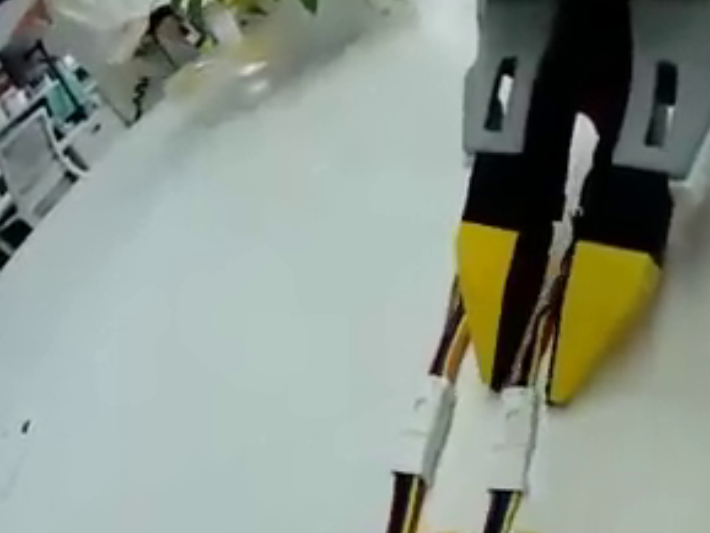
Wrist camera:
From where the camera sits, does the spot at (224,291) lie nearer than the spot at (359,381)?
Answer: No.
Any idea how far the spot at (222,281) is from the spot at (180,273), in inches? No need to be exact.
Answer: 2 inches.
which is deeper the spot at (156,55) or the spot at (178,286)
Answer: The spot at (156,55).
